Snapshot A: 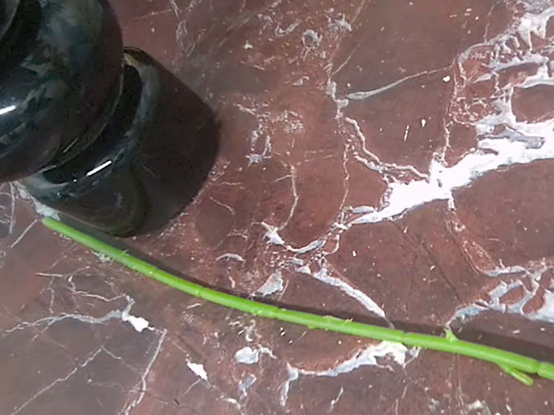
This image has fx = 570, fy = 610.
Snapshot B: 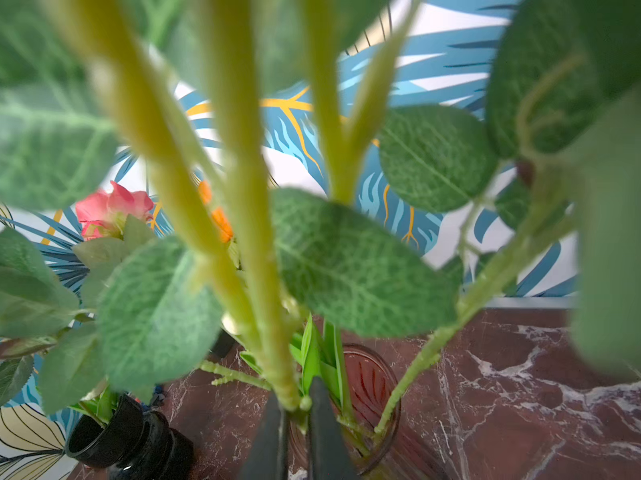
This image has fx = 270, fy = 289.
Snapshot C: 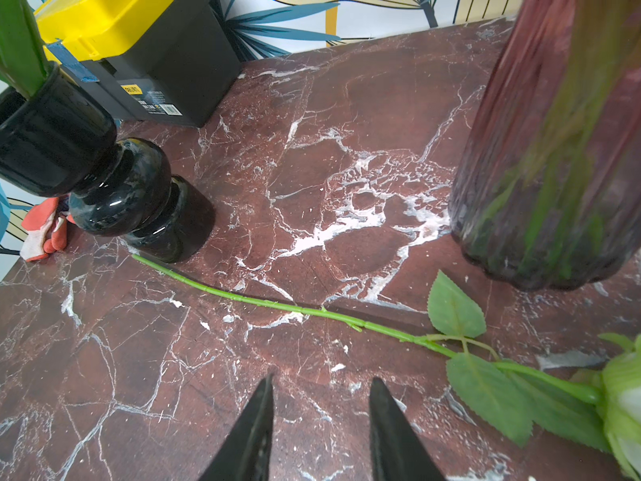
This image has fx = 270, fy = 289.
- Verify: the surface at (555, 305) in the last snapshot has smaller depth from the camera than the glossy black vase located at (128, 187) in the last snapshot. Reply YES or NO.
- YES
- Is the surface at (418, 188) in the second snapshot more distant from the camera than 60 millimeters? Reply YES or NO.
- YES
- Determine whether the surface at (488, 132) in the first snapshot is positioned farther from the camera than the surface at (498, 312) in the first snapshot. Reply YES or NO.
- YES
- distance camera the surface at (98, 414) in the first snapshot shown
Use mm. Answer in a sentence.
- The camera is 319 millimeters from the surface at (98, 414) in the first snapshot shown.
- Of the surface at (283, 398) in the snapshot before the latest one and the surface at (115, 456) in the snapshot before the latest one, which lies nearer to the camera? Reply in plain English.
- Going with the surface at (283, 398) in the snapshot before the latest one.
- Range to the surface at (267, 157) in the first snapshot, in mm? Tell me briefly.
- Roughly 327 millimeters.
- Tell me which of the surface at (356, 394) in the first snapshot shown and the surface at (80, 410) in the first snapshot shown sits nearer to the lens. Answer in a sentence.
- The surface at (356, 394) in the first snapshot shown is nearer the lens.
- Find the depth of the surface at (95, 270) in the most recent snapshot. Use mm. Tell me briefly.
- Approximately 379 millimeters.
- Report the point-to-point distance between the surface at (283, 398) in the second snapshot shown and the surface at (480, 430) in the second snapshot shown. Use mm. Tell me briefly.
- 392 millimeters
